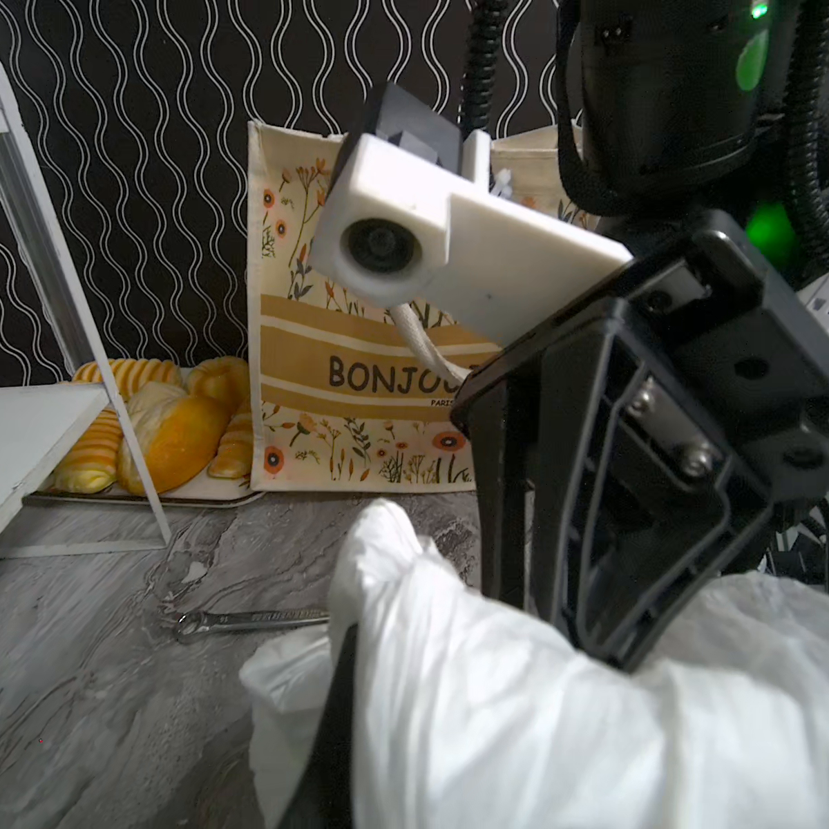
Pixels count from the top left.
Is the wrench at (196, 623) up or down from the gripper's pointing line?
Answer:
down
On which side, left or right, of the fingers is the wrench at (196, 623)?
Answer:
left
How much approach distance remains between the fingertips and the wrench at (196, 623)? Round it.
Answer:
0.19 m
